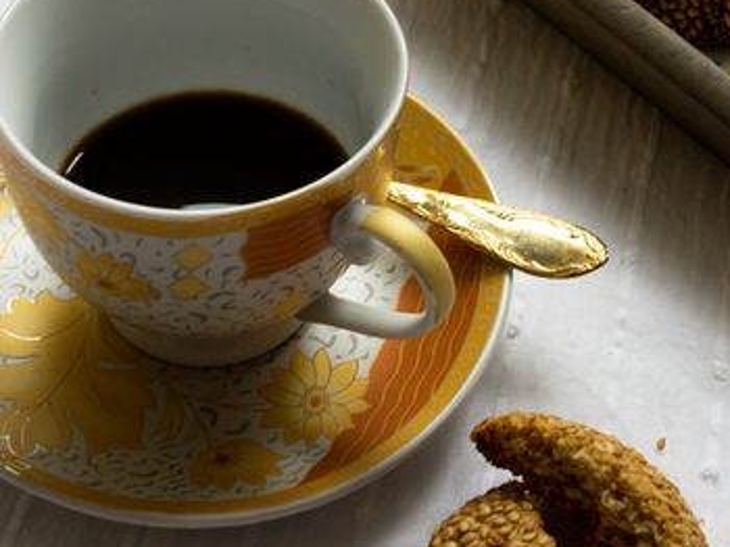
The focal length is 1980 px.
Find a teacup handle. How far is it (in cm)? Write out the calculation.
Position in the image: (366, 249)
Endpoints: (363, 201), (405, 337)
Apparent size = √((405 − 363)² + (337 − 201)²) = 142 px
Physical size ≈ 2.8 cm
Distance = focal length × physical size ÷ apparent size = 1980 × 2.8 ÷ 142 = 39.0 cm
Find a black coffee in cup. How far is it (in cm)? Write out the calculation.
Position in the image: (203, 151)
Endpoints: (63, 163), (338, 145)
Apparent size = √((338 − 63)² + (163 − 145)²) = 276 px
Physical size ≈ 6.0 cm
Distance = focal length × physical size ÷ apparent size = 1980 × 6.0 ÷ 276 = 43.0 cm
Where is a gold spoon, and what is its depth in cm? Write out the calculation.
Position in the image: (507, 232)
Endpoints: (388, 193), (607, 259)
Apparent size = √((607 − 388)² + (259 − 193)²) = 229 px
Physical size ≈ 5.2 cm
Distance = focal length × physical size ÷ apparent size = 1980 × 5.2 ÷ 229 = 45.0 cm
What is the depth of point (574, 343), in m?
0.463
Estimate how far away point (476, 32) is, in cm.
54.1
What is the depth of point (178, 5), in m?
0.432
